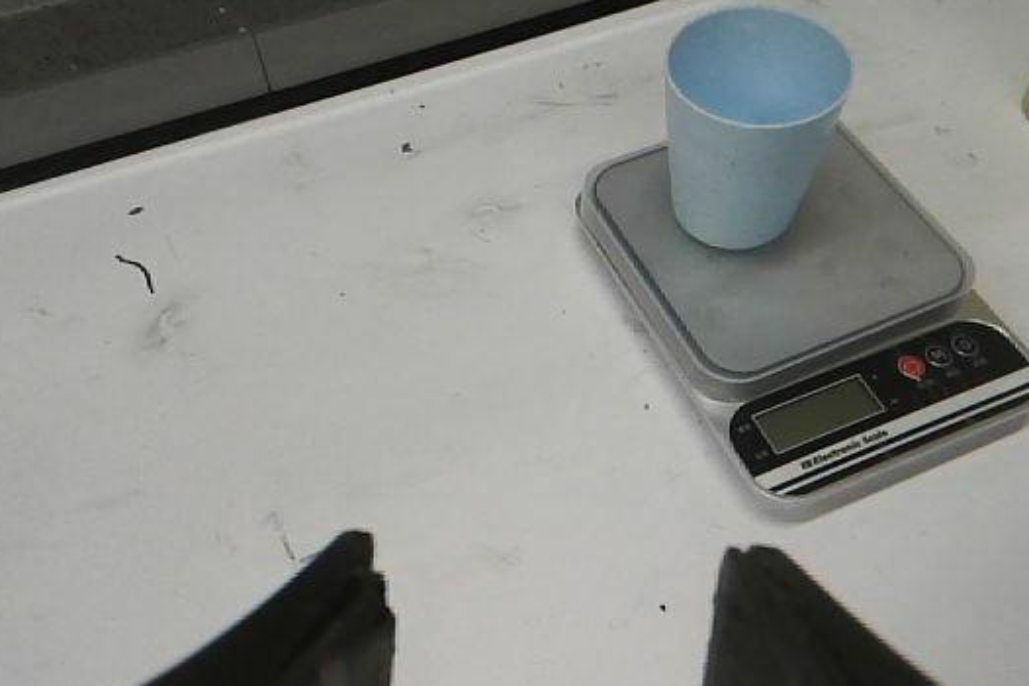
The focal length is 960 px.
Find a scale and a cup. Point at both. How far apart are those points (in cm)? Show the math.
Scale: at (836, 350), depth: about 41.6 cm
Cup: at (758, 77), depth: about 42.3 cm
Gap across the image: about 12.5 cm
Depth gap = 42.3 - 41.6 = 0.7 cm
Straight-line distance = sqrt(gap across the image^2 + depth gap^2) = sqrt(12.5^2 + 0.7^2) = 12.5 cm
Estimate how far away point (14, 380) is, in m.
0.45
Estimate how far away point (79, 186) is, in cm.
52.3
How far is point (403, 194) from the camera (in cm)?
51.9
